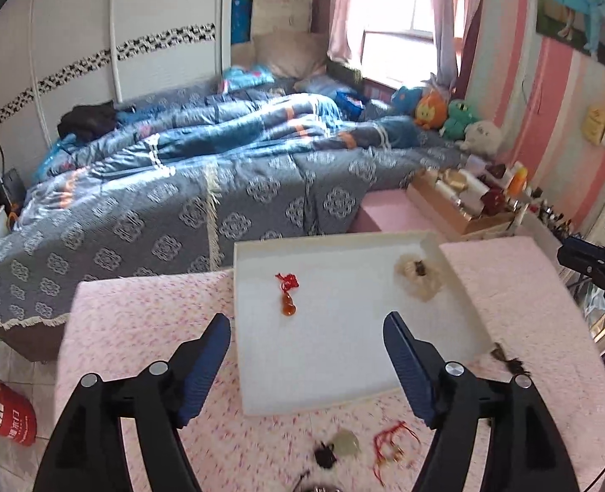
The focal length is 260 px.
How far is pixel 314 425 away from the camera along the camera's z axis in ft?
0.76

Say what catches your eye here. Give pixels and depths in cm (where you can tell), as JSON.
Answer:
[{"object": "black tassel", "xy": [325, 456], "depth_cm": 20.0}, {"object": "blue-grey quilt", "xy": [220, 185], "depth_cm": 58.9}, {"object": "red bag", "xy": [7, 411]}, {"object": "shallow white tray", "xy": [347, 361], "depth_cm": 28.8}, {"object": "pink speckled cloth", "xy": [145, 318], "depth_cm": 30.3}]

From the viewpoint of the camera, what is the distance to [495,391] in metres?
0.06

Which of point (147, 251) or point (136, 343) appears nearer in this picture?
point (136, 343)

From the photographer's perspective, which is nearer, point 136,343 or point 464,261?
point 136,343

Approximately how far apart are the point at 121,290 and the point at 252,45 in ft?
8.02

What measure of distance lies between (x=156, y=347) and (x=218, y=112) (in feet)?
4.00

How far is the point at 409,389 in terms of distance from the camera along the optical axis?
8.0cm

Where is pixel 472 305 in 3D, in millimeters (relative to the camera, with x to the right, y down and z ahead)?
(248, 85, 315)

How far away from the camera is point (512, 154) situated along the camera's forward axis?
790 mm

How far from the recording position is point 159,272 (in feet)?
2.06

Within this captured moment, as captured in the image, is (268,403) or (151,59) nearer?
(268,403)

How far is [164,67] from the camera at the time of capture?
63.65 inches

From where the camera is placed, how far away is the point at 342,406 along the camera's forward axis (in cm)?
24.9

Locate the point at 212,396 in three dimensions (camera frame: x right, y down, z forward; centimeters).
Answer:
(-10.1, 16.9, 24.5)

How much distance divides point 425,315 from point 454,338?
0.06m

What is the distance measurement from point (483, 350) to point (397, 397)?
15.7 cm

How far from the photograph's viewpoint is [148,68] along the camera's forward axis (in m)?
1.55
